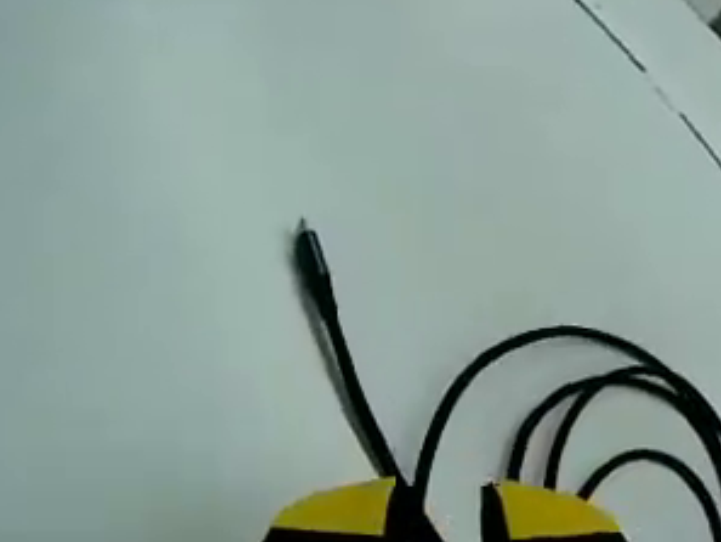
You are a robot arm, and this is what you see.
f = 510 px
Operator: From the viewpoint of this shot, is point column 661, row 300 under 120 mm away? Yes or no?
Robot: no
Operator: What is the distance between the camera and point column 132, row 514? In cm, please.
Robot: 12.0 cm
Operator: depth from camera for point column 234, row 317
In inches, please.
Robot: 6.4 in
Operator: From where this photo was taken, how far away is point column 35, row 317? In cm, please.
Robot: 13.6 cm
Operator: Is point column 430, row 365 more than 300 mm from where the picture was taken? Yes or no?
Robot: no
